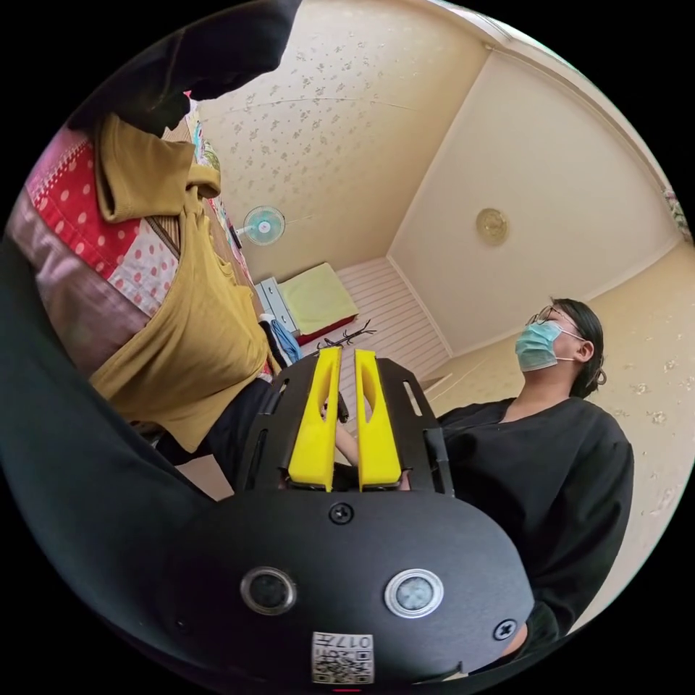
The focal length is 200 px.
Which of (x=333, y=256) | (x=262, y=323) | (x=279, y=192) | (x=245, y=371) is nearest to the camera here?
(x=245, y=371)

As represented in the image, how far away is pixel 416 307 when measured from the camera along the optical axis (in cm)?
361.3

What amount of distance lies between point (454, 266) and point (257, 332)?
9.601 ft

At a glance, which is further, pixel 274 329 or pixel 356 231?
pixel 356 231

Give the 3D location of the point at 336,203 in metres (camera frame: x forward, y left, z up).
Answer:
(2.029, 0.181, 1.806)

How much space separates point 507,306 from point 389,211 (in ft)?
6.93

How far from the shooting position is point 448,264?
2.64 m

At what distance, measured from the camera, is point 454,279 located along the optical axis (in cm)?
269.6

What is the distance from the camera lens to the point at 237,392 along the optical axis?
47.5cm

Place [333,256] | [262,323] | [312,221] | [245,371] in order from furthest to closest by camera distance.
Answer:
[333,256] → [312,221] → [262,323] → [245,371]

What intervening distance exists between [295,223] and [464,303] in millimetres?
2580

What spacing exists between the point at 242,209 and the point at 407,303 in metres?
2.97

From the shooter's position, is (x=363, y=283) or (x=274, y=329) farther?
(x=363, y=283)

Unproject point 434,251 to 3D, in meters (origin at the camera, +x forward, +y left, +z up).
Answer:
(2.741, -1.265, 1.597)

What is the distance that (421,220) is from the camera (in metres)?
2.58

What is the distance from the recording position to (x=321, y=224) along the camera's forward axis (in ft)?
7.39

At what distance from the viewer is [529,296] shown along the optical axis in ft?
5.77

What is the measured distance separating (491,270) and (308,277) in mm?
2549

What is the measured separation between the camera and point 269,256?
7.634ft

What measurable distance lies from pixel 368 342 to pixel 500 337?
2008 millimetres

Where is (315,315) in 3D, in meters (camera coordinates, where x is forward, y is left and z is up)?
(2.821, 0.512, 0.574)

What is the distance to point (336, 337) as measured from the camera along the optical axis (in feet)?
10.18

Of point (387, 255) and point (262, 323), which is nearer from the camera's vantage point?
point (262, 323)
